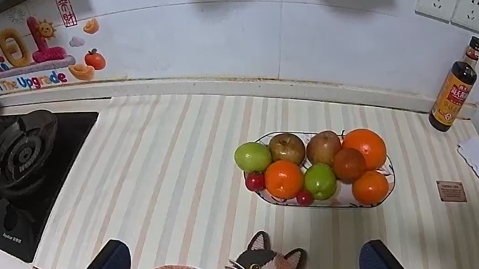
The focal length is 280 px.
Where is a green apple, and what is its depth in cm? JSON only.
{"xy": [252, 155], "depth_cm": 44.8}
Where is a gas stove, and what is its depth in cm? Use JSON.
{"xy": [18, 170], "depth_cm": 50.6}
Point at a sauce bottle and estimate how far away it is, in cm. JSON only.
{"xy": [460, 79], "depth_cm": 44.4}
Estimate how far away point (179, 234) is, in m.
0.446
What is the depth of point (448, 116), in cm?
52.0
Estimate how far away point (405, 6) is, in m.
0.411
